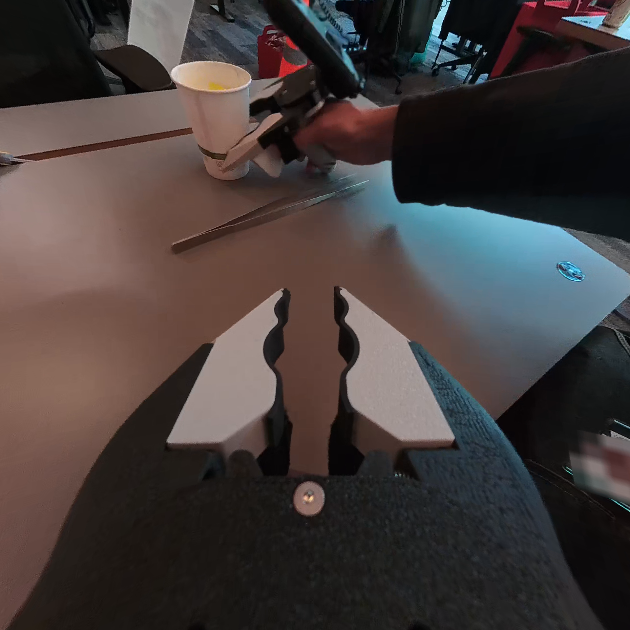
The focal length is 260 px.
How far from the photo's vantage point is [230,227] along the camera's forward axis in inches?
12.89

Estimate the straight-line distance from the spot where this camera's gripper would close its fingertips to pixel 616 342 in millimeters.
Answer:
390

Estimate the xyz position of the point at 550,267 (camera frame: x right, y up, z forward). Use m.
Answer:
(0.314, 0.063, 0.353)

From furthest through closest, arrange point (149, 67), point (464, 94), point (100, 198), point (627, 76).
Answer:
point (149, 67) → point (100, 198) → point (464, 94) → point (627, 76)

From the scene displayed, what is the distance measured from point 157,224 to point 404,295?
0.313 metres

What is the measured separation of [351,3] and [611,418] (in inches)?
121.93

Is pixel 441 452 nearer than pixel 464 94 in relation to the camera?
Yes

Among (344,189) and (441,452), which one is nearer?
(441,452)

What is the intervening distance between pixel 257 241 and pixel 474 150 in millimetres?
247

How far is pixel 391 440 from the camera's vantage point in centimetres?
6.4

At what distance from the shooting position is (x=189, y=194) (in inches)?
14.30

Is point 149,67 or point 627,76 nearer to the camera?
point 627,76

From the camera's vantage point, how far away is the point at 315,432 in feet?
0.720

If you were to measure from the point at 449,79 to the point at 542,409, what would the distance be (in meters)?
3.687

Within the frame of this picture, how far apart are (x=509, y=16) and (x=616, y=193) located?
70.07 inches

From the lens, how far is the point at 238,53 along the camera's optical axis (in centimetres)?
257.5

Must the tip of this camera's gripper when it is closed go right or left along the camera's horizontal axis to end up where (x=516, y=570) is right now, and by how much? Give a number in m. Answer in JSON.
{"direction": "right", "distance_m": 0.032}

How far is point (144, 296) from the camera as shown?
272 mm

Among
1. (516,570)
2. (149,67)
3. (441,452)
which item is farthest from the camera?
(149,67)

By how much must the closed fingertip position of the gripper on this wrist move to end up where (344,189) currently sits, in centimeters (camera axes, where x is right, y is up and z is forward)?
(4.4, 17.3, 24.3)

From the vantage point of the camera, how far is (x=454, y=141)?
26.2 centimetres

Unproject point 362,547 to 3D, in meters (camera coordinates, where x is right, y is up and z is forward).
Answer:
(0.008, -0.039, 0.044)

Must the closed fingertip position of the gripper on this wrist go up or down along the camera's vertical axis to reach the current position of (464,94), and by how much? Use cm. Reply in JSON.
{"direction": "up", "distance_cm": 19.7}

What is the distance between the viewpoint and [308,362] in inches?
9.92

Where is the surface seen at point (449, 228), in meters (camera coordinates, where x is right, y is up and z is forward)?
(0.192, 0.123, 0.377)

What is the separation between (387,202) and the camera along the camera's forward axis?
1.296 feet

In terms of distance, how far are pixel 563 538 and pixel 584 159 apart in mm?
305
